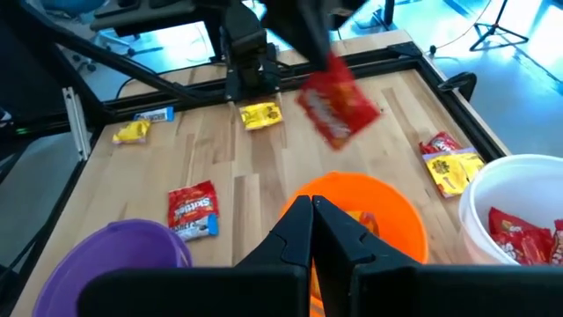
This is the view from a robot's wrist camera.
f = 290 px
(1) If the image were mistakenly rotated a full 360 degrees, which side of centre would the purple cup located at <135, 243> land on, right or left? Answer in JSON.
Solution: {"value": "left"}
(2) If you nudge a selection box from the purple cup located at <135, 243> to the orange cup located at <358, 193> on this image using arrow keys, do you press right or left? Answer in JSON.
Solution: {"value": "right"}
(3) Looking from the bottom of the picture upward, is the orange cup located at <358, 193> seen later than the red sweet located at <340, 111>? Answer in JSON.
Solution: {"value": "no"}
